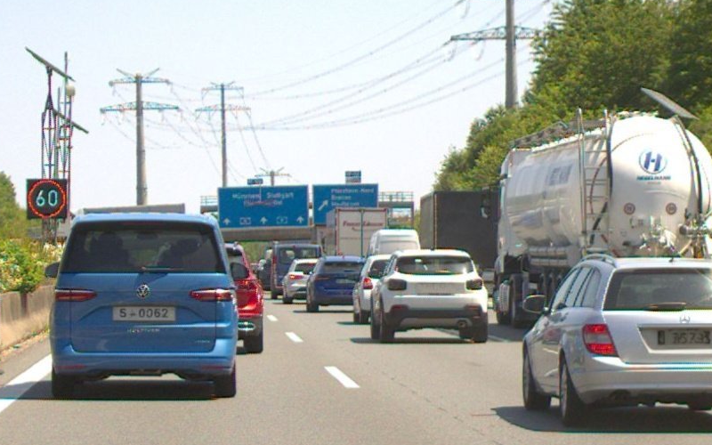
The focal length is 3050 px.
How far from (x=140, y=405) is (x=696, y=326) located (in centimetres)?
611

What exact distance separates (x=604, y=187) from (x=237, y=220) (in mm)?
21397

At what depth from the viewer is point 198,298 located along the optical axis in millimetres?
30116

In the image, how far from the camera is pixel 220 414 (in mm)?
27043

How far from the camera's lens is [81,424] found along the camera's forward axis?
25512mm

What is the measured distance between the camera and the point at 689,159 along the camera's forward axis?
165ft

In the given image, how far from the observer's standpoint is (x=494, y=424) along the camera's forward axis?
2588 centimetres

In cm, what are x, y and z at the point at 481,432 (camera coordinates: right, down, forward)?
(103, 172, 2511)

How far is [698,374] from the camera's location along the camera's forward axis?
24.6 meters

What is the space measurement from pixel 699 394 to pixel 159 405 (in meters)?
5.88

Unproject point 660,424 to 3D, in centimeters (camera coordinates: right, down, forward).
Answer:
(259, 170, 2591)

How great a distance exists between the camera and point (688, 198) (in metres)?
50.2

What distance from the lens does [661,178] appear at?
50272 mm

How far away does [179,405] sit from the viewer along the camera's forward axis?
93.6ft

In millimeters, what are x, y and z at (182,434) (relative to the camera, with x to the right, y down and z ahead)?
(-1391, 1689, 24389)
